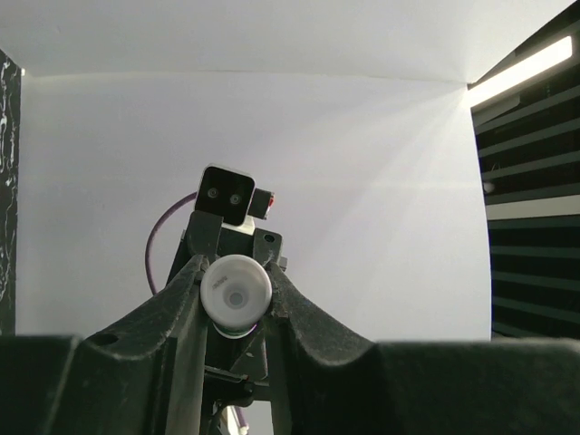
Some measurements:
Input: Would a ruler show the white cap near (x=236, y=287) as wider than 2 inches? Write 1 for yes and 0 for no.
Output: 0
